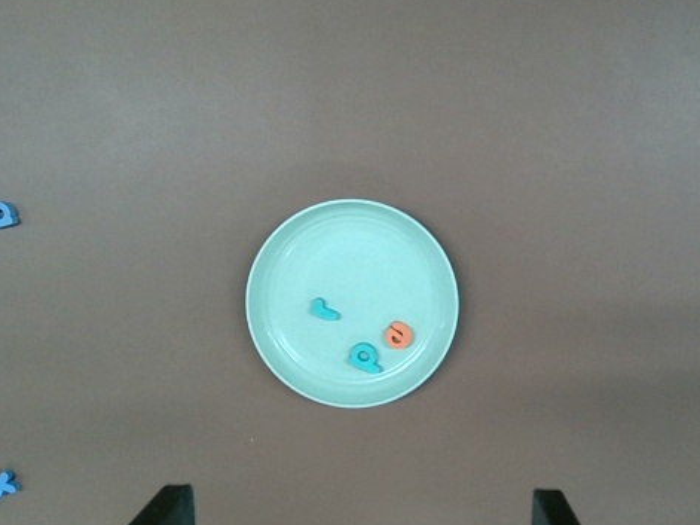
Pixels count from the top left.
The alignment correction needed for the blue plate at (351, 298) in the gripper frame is 3.9 cm to the left and 0.8 cm up.
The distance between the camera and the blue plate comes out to 55.7 cm.
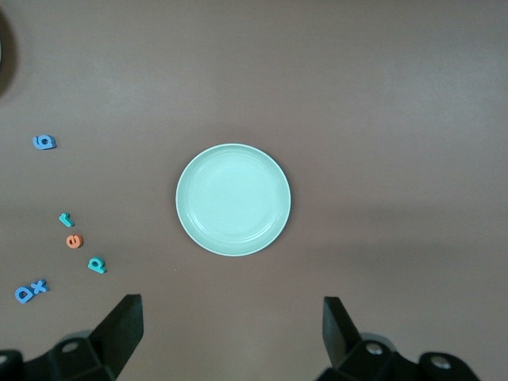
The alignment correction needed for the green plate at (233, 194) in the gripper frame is 2.5 cm to the left and 0.9 cm up.
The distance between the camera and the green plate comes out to 55.0 cm.
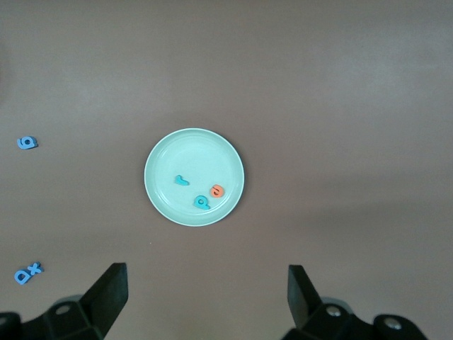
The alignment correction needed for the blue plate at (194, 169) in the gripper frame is 5.5 cm to the left and 1.6 cm up.
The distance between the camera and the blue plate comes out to 56.3 cm.
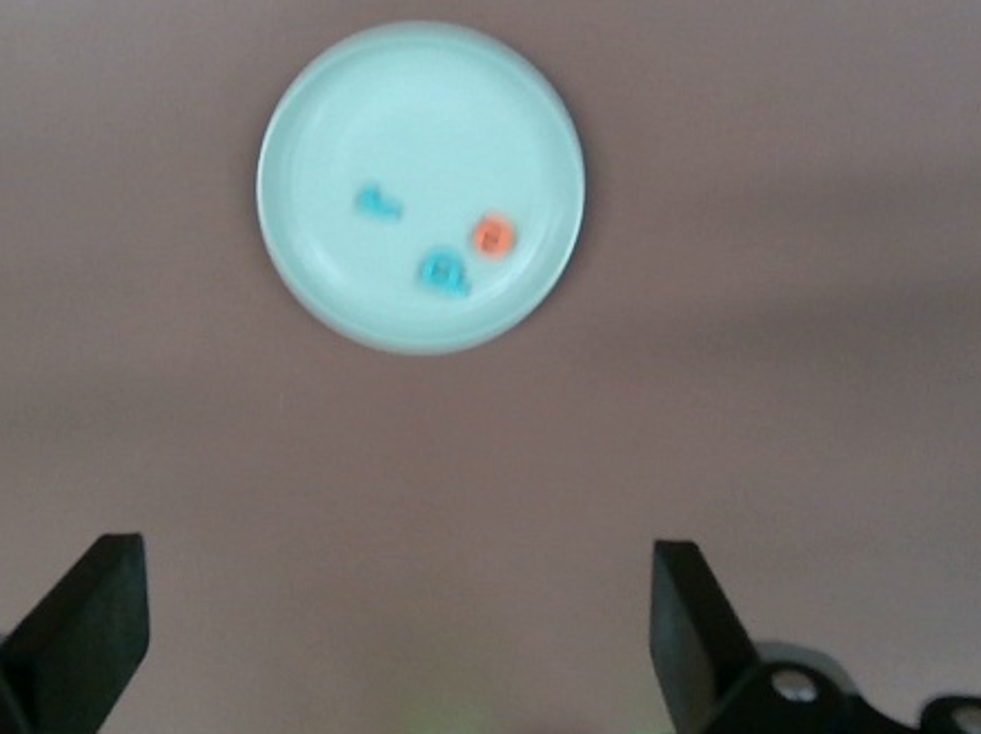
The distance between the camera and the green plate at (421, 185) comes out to 54.3 cm.
